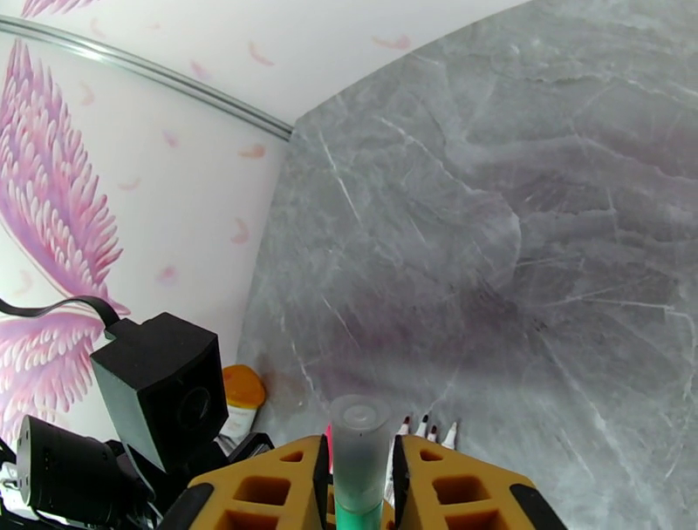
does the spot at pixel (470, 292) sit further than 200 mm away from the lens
yep

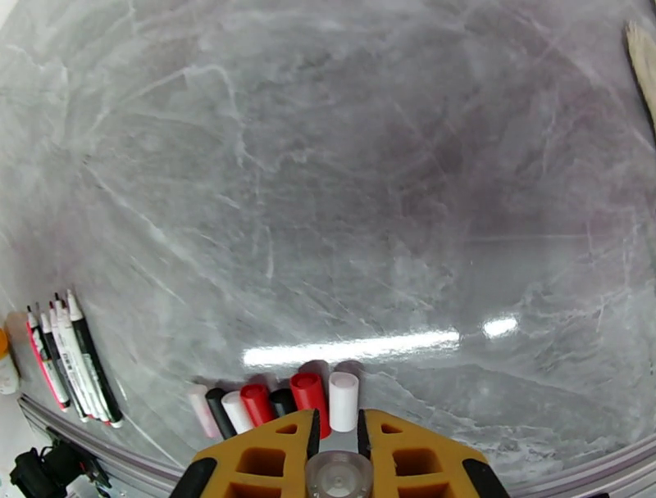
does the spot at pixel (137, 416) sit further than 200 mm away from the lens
yep

